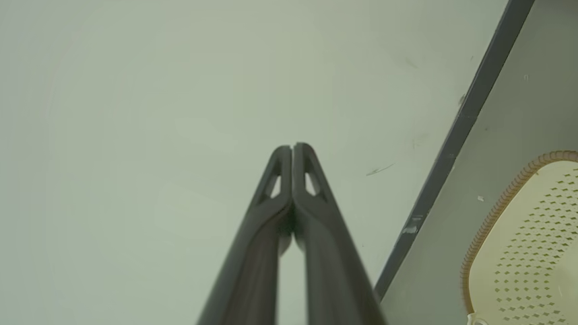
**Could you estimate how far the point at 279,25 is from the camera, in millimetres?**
500 mm or so.

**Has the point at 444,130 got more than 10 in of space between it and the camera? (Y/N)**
Y

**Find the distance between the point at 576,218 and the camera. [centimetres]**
Somewhere near 44.5 cm.

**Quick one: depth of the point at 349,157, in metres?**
0.693 m from the camera.

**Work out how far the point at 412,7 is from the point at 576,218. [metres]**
The distance is about 0.373 m.

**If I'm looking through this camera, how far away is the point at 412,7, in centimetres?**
Estimated at 51.5 cm.

